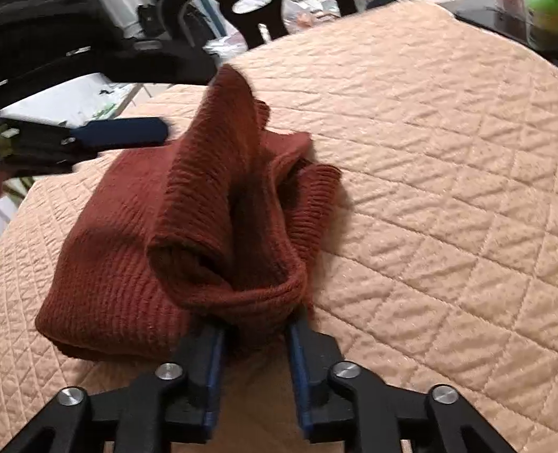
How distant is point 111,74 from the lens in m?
0.10

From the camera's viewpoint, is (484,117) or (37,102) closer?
(484,117)

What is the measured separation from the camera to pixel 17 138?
12.0 cm

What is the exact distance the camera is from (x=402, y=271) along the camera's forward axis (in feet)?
0.49

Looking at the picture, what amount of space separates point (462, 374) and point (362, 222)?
98 mm

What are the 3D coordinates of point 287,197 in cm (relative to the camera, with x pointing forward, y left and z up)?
(17.5, -0.5, 1.5)

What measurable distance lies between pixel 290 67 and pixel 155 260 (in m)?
0.34

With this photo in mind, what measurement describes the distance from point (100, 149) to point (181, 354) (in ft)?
0.42

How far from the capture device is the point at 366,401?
6.9 cm

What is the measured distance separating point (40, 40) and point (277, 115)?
0.24 m

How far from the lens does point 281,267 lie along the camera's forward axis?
0.12 meters

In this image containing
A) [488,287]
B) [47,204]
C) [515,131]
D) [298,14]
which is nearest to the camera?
[488,287]

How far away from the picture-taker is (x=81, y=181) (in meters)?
0.41

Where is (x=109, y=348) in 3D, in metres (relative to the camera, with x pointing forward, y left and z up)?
(0.134, 0.080, -0.059)

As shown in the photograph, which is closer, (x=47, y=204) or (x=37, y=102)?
(x=47, y=204)

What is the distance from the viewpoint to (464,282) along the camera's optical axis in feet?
0.43

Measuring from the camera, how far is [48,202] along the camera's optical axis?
426 mm

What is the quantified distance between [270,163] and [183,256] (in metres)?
0.08

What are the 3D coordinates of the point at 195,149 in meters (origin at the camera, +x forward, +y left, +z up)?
(0.122, 0.032, 0.030)

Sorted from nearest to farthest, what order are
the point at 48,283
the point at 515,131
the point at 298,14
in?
the point at 515,131 < the point at 48,283 < the point at 298,14

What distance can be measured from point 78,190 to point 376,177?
396mm

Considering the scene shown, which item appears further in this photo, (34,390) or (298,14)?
(298,14)

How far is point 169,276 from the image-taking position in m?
0.11
